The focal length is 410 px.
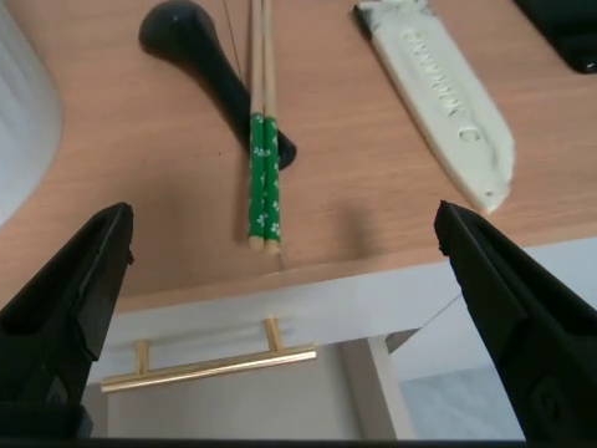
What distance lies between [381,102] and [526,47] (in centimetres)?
12.6

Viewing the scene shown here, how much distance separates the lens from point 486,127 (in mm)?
234

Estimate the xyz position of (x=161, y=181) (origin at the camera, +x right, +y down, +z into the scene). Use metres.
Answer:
(-0.073, -0.023, 0.209)

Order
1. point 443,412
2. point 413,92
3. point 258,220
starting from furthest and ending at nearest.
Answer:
point 443,412 → point 413,92 → point 258,220

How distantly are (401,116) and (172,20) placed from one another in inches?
5.94

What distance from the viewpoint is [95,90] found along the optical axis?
237 millimetres

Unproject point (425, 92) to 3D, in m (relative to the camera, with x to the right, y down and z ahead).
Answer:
(0.075, -0.078, 0.248)

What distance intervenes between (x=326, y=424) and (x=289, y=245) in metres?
0.431

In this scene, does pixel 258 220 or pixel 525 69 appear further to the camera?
pixel 525 69

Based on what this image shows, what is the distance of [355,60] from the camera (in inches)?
10.80

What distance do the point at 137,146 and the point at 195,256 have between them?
0.080 metres

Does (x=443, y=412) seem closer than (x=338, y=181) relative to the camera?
No

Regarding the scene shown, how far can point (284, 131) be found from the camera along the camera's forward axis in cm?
23.5

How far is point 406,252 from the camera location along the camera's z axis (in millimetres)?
197

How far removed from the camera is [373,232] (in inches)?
7.94

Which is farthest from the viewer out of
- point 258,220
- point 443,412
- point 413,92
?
point 443,412

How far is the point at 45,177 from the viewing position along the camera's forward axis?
0.201 metres

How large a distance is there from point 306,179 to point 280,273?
5.7cm

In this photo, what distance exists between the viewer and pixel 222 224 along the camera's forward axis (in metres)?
0.198

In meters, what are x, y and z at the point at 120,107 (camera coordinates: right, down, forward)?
(-0.107, -0.070, 0.233)

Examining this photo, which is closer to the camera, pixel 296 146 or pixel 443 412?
pixel 296 146

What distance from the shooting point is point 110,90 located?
23.8 cm

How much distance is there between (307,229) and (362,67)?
0.433ft
